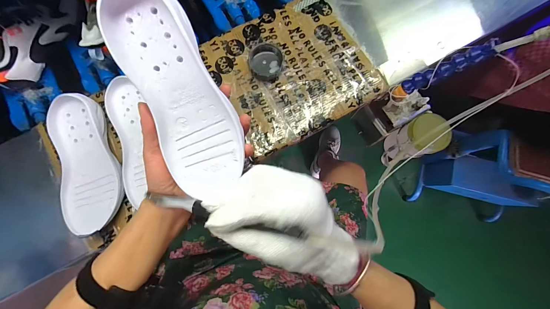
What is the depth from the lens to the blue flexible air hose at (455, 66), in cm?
37.5
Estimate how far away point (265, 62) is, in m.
0.429
